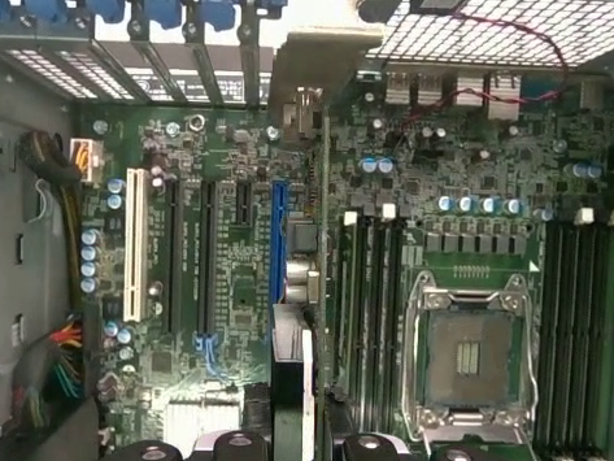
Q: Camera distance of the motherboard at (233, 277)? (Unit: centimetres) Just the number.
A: 29.8
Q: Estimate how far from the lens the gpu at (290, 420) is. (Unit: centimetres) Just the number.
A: 13.1
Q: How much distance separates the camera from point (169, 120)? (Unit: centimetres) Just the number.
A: 29.4
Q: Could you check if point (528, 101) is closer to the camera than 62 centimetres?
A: yes
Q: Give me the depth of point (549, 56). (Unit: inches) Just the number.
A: 10.1
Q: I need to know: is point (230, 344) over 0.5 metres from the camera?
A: no
